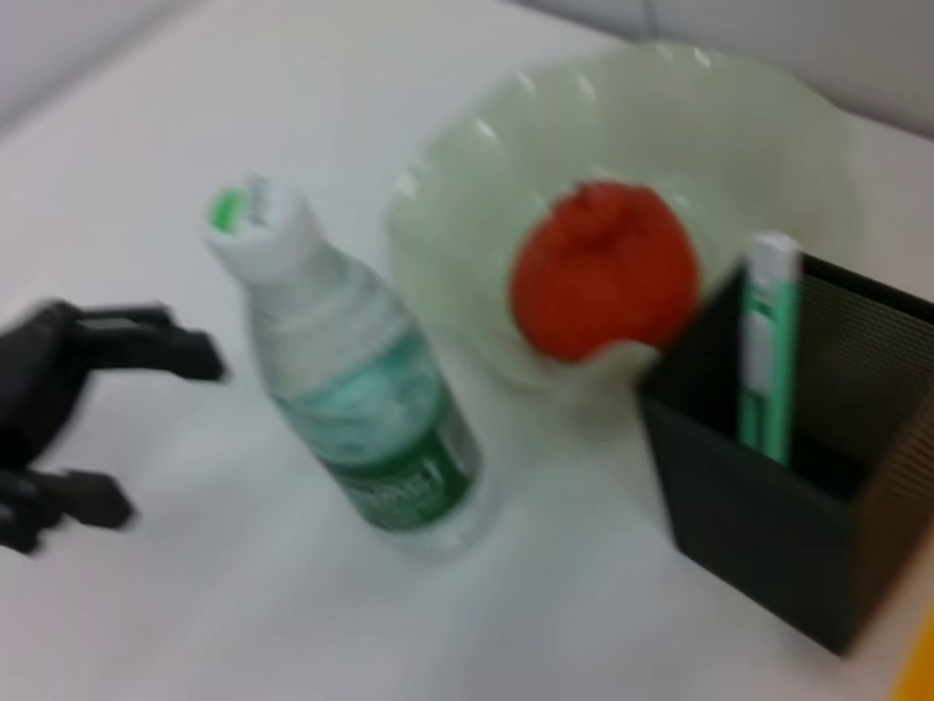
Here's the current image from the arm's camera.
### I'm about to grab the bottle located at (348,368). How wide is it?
about 56 millimetres

